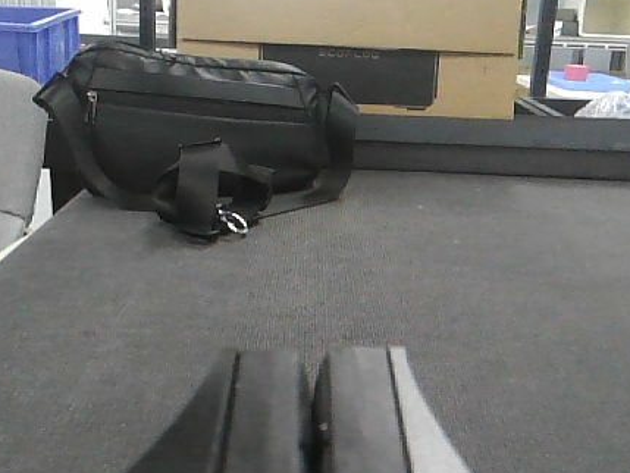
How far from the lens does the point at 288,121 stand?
32.25 inches

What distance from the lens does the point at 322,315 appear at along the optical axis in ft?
1.76

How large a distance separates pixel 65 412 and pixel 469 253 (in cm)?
39.5

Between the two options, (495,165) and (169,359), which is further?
(495,165)

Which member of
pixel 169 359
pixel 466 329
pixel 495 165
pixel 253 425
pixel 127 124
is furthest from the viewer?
pixel 495 165

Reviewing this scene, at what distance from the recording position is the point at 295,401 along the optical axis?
9.4 cm

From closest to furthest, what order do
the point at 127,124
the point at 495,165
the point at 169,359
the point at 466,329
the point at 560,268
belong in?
the point at 169,359
the point at 466,329
the point at 560,268
the point at 127,124
the point at 495,165

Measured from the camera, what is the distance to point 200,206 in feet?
2.19

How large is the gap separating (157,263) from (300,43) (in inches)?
16.69

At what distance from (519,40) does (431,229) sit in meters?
0.36

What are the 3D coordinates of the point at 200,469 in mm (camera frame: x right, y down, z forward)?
(-13, 26, 83)

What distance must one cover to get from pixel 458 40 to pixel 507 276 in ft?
1.37

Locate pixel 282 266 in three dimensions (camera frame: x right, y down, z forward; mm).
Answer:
(-28, 26, 624)

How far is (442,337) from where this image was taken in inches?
20.19

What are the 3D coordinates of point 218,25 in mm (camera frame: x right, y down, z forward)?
(-125, -274, 921)

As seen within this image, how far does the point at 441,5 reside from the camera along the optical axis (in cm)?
91.5

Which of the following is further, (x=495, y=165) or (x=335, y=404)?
(x=495, y=165)

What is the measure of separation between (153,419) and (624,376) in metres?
0.29

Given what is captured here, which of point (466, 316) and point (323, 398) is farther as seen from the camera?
point (466, 316)

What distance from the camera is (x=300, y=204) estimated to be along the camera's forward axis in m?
0.79

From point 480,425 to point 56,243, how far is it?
1.410 ft

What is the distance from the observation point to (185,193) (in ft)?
2.20

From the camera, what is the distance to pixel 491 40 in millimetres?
928
